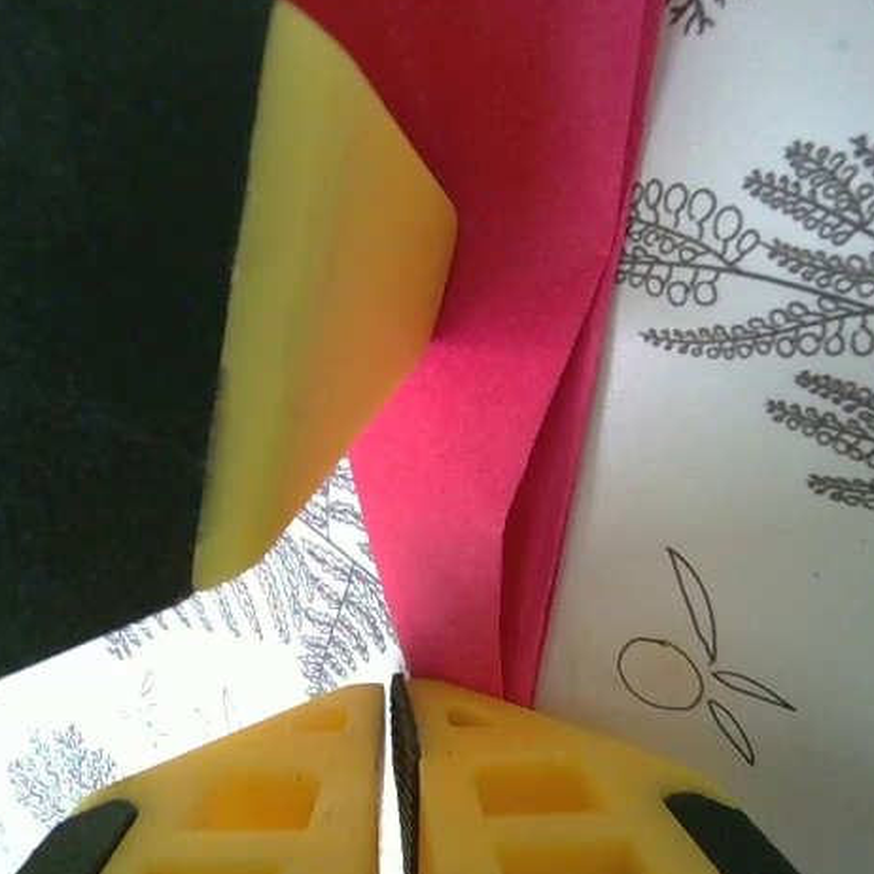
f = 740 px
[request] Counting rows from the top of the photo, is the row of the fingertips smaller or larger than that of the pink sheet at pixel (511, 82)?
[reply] Larger.
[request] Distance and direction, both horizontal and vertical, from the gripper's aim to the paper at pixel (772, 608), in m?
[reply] Right 0.034 meters and up 0.028 meters.
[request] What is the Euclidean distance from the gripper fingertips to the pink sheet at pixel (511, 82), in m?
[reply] 0.073 meters.
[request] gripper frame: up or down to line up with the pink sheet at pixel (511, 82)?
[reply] Up.
